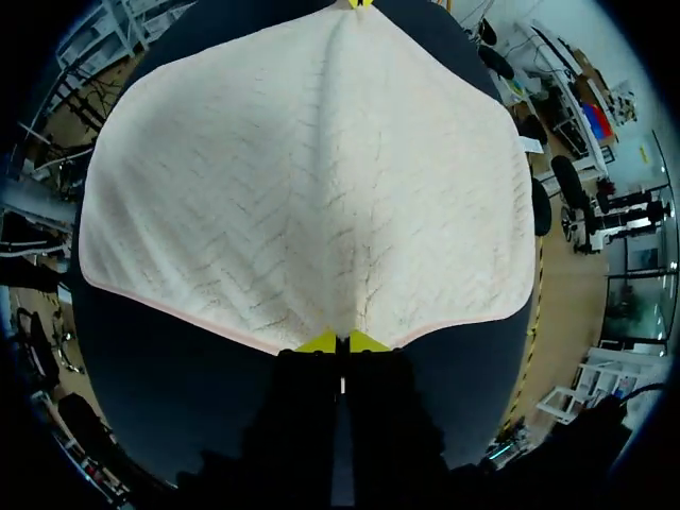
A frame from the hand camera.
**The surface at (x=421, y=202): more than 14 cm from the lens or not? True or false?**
True

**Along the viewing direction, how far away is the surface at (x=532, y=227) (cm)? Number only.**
25.2

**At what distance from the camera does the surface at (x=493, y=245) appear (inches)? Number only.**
8.2

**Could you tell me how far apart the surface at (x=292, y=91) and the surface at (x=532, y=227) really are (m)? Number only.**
0.365

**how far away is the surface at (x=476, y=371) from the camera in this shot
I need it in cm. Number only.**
22.7

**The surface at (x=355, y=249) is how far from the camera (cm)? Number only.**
16.4

